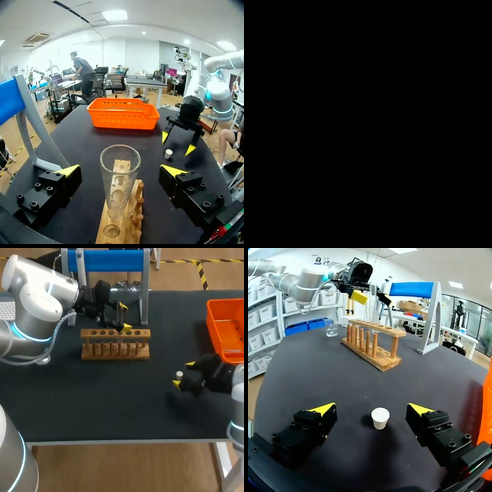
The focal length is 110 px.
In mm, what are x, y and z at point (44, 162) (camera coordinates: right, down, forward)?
(-237, 122, 253)

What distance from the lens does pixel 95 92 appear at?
6.350 ft

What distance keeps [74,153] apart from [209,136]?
233.8cm

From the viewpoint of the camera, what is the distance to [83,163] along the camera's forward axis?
0.946 ft

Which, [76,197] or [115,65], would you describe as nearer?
[76,197]

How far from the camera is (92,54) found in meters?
4.305

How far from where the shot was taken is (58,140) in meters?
0.372

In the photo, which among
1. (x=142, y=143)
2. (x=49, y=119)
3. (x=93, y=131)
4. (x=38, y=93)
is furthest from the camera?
(x=38, y=93)

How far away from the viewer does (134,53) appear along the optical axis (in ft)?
13.987

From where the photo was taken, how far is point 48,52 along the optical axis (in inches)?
145.97

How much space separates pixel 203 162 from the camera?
0.277 metres

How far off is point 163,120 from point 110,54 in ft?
16.255

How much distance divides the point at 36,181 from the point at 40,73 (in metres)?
2.673

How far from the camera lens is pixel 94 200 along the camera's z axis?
19.2cm

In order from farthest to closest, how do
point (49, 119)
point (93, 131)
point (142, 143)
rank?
1. point (49, 119)
2. point (93, 131)
3. point (142, 143)

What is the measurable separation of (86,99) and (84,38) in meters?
4.051

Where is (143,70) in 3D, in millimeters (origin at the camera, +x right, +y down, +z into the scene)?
(795, -1897, 3591)

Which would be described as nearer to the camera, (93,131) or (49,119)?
(93,131)

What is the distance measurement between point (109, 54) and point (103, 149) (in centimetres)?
515.0

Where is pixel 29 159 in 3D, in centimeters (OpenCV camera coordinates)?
(-33.1, 13.1, 26.3)

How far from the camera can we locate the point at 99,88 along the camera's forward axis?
1.884m

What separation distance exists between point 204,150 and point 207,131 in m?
2.087

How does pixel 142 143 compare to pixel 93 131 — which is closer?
pixel 142 143
